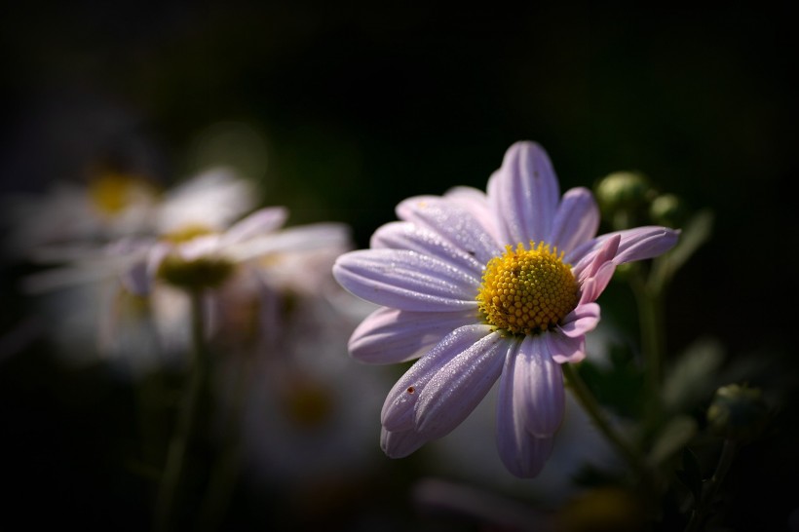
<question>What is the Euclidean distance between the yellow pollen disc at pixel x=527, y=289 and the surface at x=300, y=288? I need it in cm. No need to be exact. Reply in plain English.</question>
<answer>Close to 7 cm.</answer>
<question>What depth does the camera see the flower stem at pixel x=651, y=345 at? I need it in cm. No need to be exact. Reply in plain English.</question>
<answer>I'd say 19 cm.</answer>
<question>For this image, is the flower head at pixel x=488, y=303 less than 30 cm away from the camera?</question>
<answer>Yes</answer>
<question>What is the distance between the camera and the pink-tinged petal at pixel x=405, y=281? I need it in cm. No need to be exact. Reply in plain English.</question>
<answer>Looks like 17 cm.</answer>
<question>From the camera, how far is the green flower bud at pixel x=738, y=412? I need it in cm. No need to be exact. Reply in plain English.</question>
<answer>15 cm or so.</answer>
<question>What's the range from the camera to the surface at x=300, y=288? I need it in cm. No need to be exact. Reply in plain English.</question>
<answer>Estimated at 22 cm.</answer>
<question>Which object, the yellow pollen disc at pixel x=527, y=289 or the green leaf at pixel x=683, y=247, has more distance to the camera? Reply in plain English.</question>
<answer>The green leaf is farther.</answer>
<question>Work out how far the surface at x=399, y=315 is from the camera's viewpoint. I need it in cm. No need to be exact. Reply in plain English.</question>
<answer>Roughly 17 cm.</answer>
